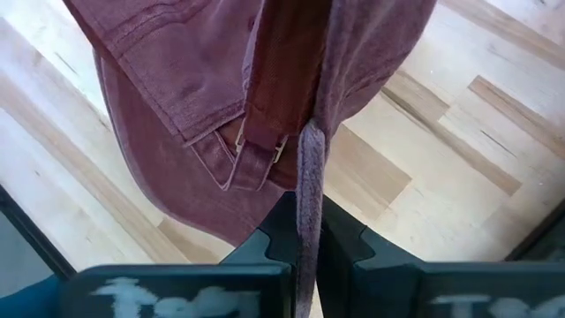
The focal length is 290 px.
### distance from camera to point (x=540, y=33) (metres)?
It's 0.196 m away.

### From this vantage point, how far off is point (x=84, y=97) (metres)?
The depth is 0.285 m.

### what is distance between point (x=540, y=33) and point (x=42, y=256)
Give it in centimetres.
47.6 cm

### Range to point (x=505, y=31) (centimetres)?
It's about 20.1 cm away.

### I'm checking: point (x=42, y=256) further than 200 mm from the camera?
yes

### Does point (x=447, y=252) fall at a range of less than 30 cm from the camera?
yes

